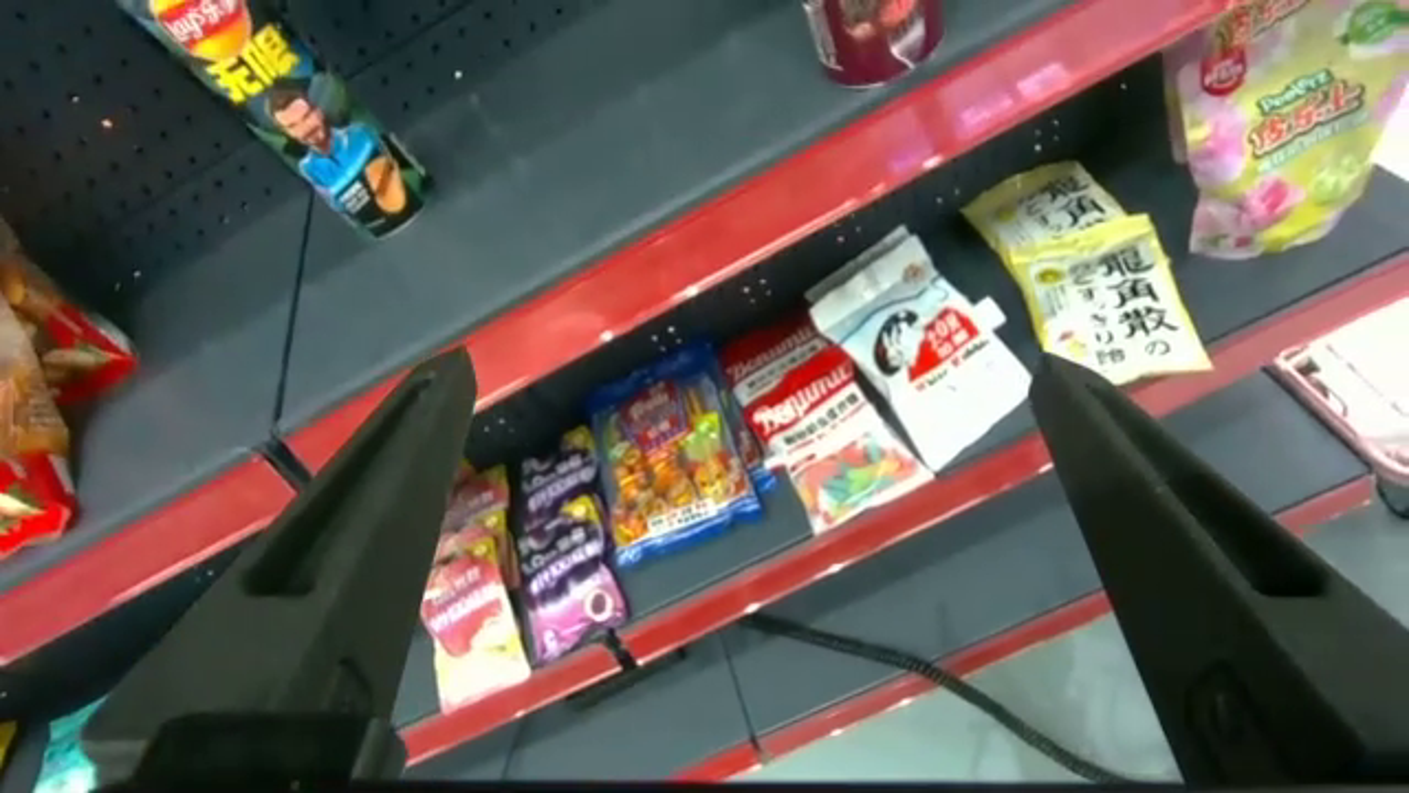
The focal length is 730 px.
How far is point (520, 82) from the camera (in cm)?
56.3
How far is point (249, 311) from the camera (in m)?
0.548
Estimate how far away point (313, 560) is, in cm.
8.6
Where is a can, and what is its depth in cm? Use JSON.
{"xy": [227, 36], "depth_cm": 40.1}
